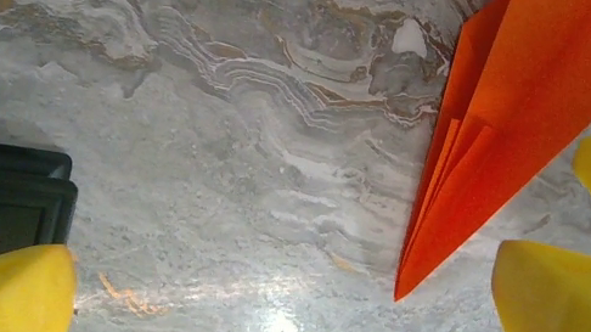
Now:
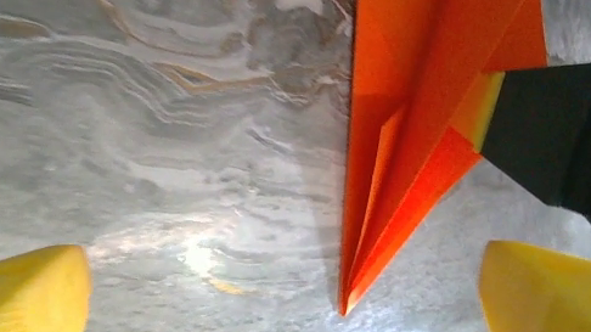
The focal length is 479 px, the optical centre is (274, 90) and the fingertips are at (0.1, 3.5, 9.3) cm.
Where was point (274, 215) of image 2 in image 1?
[381, 212]
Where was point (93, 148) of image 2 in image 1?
[262, 137]
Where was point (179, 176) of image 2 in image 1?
[315, 167]
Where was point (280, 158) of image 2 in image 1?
[389, 166]
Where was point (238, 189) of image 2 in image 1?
[356, 185]
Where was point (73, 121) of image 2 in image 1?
[252, 116]
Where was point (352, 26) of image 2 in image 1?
[449, 68]
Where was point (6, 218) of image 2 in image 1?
[206, 176]
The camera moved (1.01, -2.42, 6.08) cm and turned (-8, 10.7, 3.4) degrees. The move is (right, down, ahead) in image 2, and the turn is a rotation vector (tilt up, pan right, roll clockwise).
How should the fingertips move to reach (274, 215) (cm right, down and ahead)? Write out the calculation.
Same point in image 1: (381, 212)
Lens distortion: small
Corrected for the turn = (381, 212) rotated by (8, -10.7, -3.4) degrees = (293, 137)
Disparity in y = 137 - 215 = -78 px
Pixels from centre = 137 - 90 = 47 px
Depth = (focal length * move down - pixels from centre * move ahead) / disparity = (479 * (-2.42) - 47 * 6.08) / (-78) = (-1159.18 - 285.76) / (-78) = -1444.94 / (-78) = 18.5 cm
Right of the camera = (x - centre x) * depth / focal length = (274 - 274) * 18.5 / 479 = 0.0 cm
Down from the camera = (y - centre y) * depth / focal length = (215 - 90) * 18.5 / 479 = 4.8 cm
Offset = (right, down, depth) - fingertips = (0.0, 4.8, 18.5) - (0.1, 3.5, 9.3) = (-0.1, 1.3, 9.2) cm
Between the fingers? no
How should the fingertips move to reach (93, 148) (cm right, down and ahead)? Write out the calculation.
Same point in image 1: (262, 137)
Lens distortion: small
Corrected for the turn = (262, 137) rotated by (8, -10.7, -3.4) degrees = (172, 73)
Disparity in x = 172 - 93 = 79 px
Pixels from centre = 172 - 274 = -102 px
Depth = (focal length * move right - pixels from centre * move ahead) / disparity = (479 * 1.01 - (-102) * 6.08) / 79 = (483.79 - (-620.16)) / 79 = 1103.95 / 79 = 14.0 cm
Right of the camera = (x - centre x) * depth / focal length = (93 - 274) * 14.0 / 479 = -5.3 cm
Down from the camera = (y - centre y) * depth / focal length = (148 - 90) * 14.0 / 479 = 1.7 cm
Offset = (right, down, depth) - fingertips = (-5.3, 1.7, 14.0) - (0.1, 3.5, 9.3) = (-5.4, -1.8, 4.7) cm
Between the fingers? no
